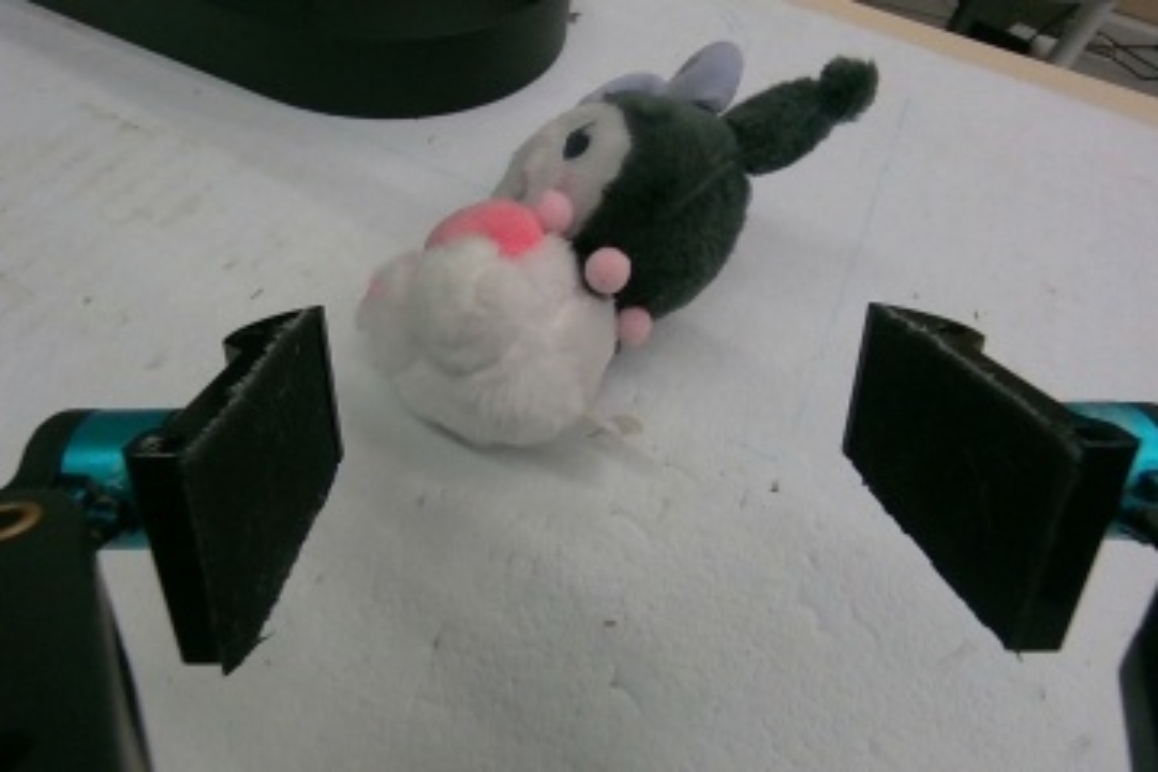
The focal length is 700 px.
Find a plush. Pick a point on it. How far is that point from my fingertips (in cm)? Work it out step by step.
Where the fingertips would meet: at (591, 426), depth ~ 11.2 cm
Plush: at (545, 278), depth ~ 14.7 cm
Ahead = object depth - fingertip depth = 14.7 - 11.2 = 3.5 cm
Right of the fingertips ~ -0.7 cm
Down from the fingertips ~ -2.9 cm
Distance = sqrt(ahead**2 + right**2 + down**2) = sqrt(3.5**2 + (-0.7)**2 + (-2.9)**2) = 4.6 cm
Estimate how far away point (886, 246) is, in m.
0.233
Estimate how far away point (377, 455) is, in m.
0.170
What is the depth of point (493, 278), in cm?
13.9
